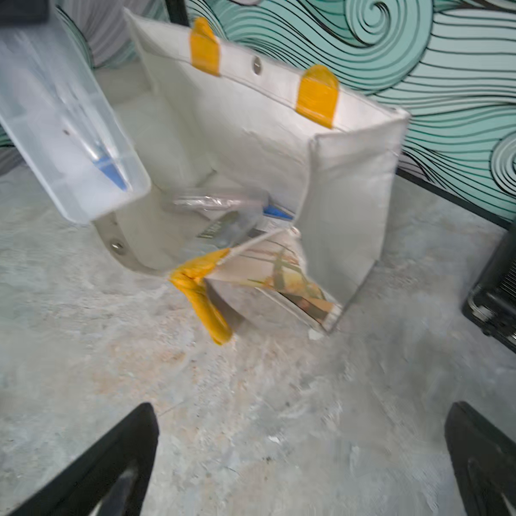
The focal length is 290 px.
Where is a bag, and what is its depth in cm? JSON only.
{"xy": [232, 121], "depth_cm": 31.2}
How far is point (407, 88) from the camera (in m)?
0.455
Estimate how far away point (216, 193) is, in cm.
43.0
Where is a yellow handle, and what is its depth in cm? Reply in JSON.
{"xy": [186, 276], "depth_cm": 20.7}
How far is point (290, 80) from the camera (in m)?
0.256
